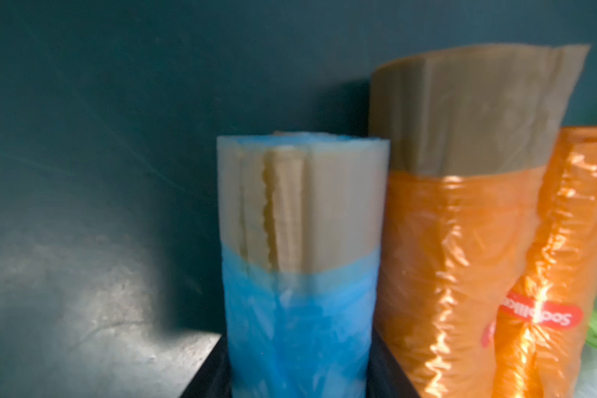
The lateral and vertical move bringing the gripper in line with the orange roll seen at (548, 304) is 91 mm to the right and 10 mm up.
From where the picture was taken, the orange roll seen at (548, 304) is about 93 mm away.
